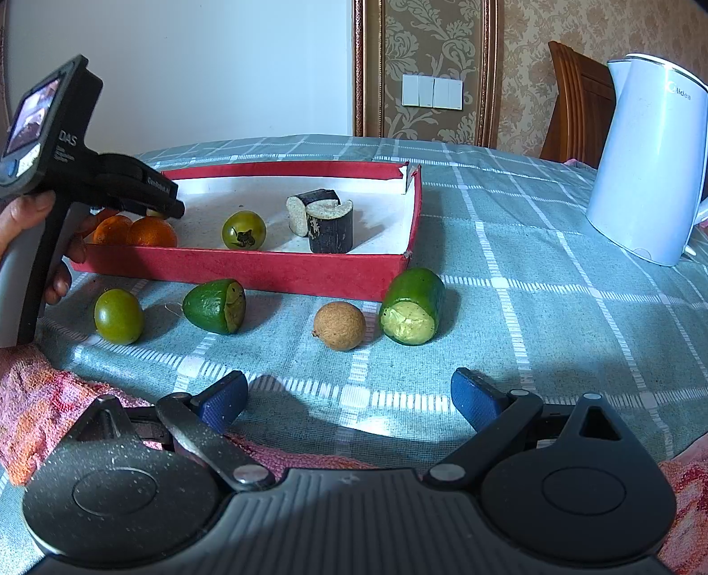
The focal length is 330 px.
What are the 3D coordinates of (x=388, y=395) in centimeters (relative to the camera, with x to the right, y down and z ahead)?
(1.6, 5.1, 15.2)

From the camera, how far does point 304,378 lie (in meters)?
0.160

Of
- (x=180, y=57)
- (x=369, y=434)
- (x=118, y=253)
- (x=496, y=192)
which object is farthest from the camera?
(x=180, y=57)

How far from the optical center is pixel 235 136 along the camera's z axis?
0.867 metres

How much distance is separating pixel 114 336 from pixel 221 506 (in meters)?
0.165

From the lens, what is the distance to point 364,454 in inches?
4.94

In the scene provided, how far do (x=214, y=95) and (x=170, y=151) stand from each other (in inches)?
10.98

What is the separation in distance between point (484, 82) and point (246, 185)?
786 millimetres

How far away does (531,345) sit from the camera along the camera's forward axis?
0.175 m

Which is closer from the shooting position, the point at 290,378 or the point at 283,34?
the point at 290,378

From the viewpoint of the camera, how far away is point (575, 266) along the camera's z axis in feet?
0.807

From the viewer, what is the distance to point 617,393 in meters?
0.140

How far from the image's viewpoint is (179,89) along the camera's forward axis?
0.753 meters

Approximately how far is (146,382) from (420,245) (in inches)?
8.65

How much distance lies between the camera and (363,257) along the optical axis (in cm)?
18.5

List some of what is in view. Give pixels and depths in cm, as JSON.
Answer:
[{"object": "brown fruit", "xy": [339, 326], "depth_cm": 16.5}, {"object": "green tomato", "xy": [243, 230], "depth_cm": 23.5}, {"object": "red box", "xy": [246, 268], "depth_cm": 20.1}]

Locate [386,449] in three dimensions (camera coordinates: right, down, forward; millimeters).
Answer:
(14, 67, 127)

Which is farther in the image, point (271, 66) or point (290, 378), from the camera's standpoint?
point (271, 66)
